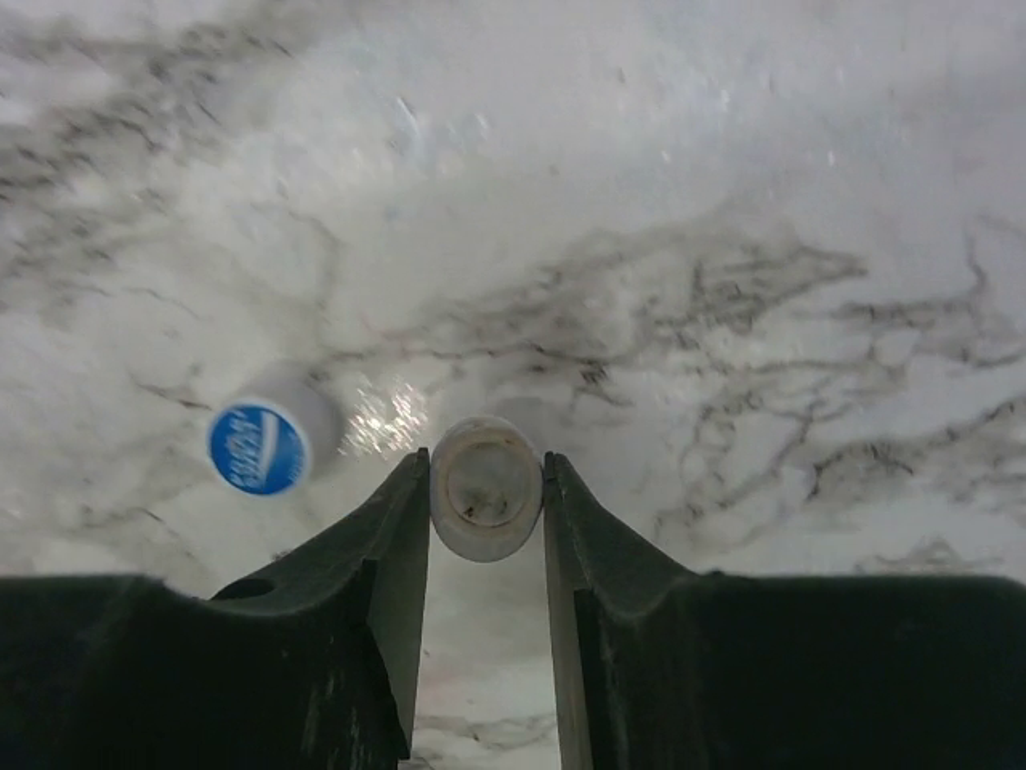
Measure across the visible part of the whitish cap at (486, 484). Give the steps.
Physical size ≈ 3.2 cm
Endpoints: (486, 416), (486, 562)
Size in the image = 562 - 416 = 146 px
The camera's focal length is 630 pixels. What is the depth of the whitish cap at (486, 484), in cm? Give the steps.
Distance = focal length × physical size / size in the image = 630 × 3.2 / 146 = 13.8 cm
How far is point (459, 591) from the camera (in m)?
0.180
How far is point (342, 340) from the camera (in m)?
0.160
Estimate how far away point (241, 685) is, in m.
0.050
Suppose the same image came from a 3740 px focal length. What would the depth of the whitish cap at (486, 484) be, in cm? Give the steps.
Distance = focal length × physical size / size in the image = 3740 × 3.2 / 146 = 82.0 cm
